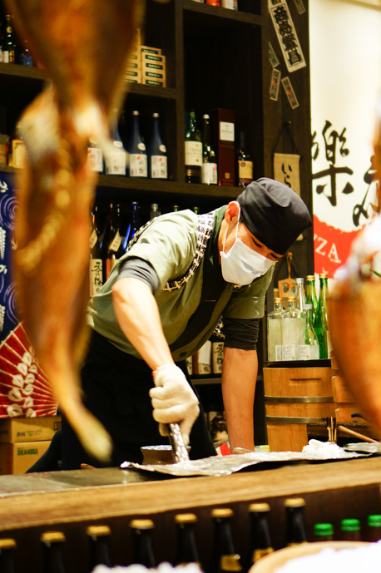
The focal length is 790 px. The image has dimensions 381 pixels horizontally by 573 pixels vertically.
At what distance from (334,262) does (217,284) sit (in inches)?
108

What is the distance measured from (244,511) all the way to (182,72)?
294cm

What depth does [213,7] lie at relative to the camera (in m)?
3.92

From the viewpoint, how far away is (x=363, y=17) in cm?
545

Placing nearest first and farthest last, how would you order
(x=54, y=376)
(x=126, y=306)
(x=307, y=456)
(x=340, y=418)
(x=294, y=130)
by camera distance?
(x=54, y=376)
(x=307, y=456)
(x=126, y=306)
(x=340, y=418)
(x=294, y=130)

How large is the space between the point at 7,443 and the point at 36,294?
10.3ft

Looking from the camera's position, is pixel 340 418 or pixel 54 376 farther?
pixel 340 418

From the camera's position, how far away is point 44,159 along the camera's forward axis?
13.0 inches

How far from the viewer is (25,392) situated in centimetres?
335

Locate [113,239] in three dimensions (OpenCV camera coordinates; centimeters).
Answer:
(-37, -23, 378)

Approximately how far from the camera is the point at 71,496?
1241 millimetres

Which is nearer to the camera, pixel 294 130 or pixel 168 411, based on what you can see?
pixel 168 411

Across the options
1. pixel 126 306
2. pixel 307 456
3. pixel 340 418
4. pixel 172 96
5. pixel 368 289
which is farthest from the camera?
pixel 172 96

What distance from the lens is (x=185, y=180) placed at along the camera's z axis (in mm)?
3902

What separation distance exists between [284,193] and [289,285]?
158 centimetres

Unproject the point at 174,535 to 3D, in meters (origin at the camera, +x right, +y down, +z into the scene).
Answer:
(-0.02, 0.37, 1.19)

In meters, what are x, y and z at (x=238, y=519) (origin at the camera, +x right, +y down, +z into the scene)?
(0.07, 0.36, 1.24)

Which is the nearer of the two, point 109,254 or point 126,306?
point 126,306

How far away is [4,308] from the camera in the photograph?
10.9 feet

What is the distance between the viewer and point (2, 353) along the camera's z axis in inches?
131

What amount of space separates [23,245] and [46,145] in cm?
4

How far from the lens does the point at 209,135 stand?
13.5 feet

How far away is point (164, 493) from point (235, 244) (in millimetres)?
1241
